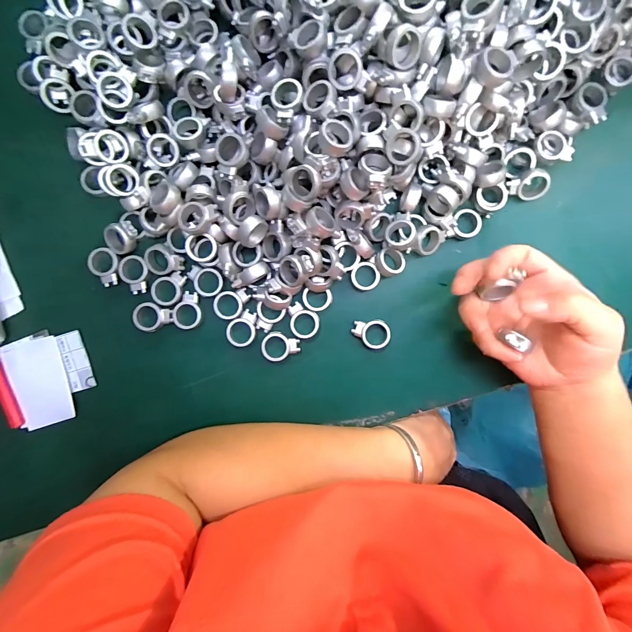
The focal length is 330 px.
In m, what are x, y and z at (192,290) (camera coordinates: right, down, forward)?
(-0.113, -0.023, 0.299)

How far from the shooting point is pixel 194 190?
27.2cm

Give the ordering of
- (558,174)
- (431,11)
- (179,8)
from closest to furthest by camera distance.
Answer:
(431,11)
(179,8)
(558,174)

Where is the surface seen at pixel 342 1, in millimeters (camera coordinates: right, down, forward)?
(20, -241, 251)

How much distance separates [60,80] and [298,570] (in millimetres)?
414

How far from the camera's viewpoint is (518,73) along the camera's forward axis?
25.7 cm

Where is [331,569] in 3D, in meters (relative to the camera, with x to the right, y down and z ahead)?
(0.009, 0.144, 0.186)

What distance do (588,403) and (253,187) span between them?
12.23 inches

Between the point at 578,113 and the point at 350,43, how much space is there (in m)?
0.21

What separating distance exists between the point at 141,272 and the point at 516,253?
31.0 centimetres

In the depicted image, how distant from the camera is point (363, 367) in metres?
0.31

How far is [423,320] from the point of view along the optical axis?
305 millimetres

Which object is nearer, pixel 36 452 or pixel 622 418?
pixel 622 418

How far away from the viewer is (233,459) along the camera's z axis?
0.25m

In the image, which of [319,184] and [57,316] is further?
[57,316]

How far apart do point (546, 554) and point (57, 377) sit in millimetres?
403

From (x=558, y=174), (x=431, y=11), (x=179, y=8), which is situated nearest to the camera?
(x=431, y=11)

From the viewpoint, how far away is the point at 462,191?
27.3 centimetres

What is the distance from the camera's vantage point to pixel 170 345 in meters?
0.30

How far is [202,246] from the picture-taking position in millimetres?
298

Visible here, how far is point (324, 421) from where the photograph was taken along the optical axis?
0.31 metres

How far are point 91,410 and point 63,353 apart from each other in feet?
0.19

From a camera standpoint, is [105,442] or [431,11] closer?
[431,11]
